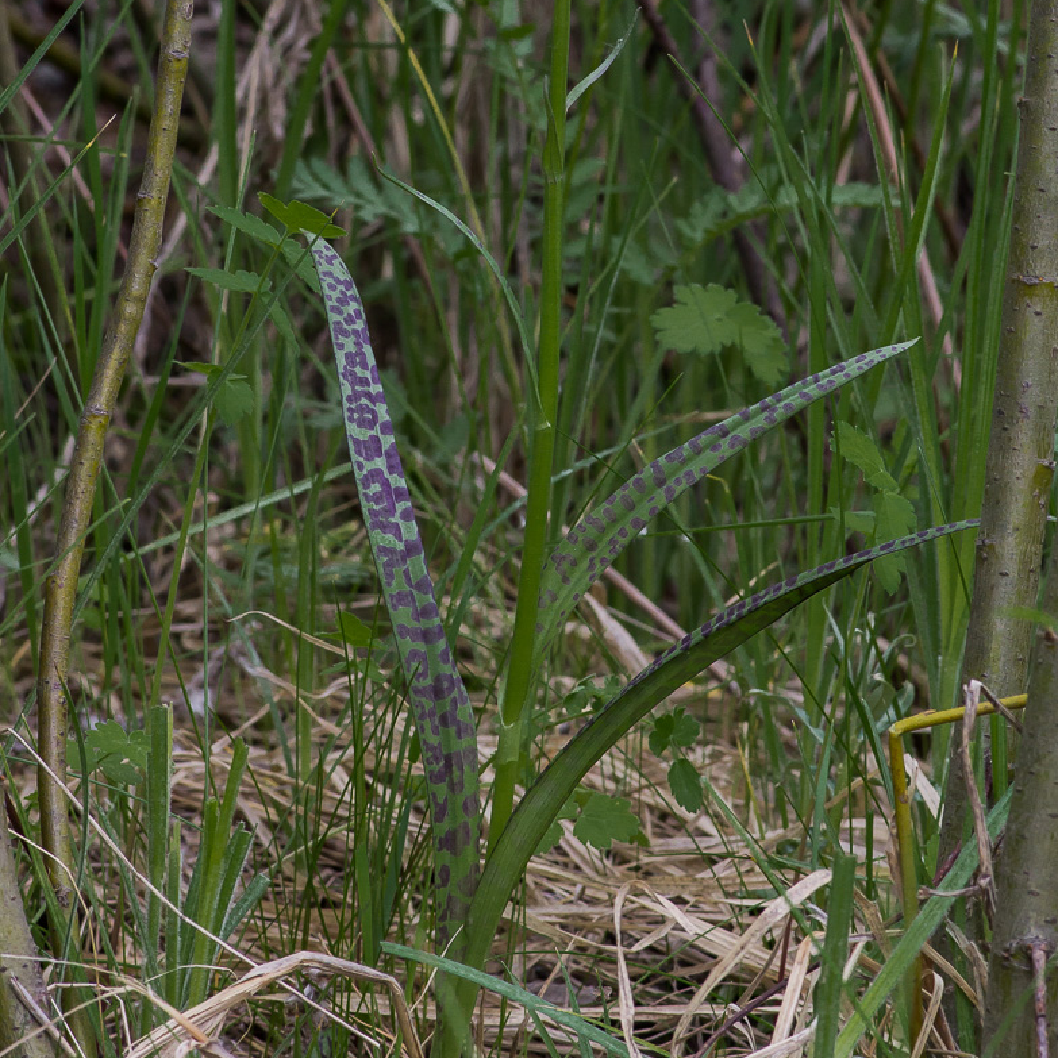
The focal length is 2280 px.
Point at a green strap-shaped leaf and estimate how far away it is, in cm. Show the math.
Position in the image: (407, 601)
Endpoints: (316, 238), (464, 919)
Span in the image = √((464 − 316)² + (919 − 238)²) = 697 px
Real span ≈ 16.5 cm
Depth = focal length × real span / span in the image = 2280 × 16.5 / 697 = 54.0 cm
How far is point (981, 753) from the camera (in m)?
0.533
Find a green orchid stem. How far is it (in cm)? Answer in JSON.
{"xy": [549, 381], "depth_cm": 54.3}
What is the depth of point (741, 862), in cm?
64.9
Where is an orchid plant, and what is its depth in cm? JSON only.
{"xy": [549, 588], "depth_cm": 55.7}
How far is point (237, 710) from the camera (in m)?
0.765
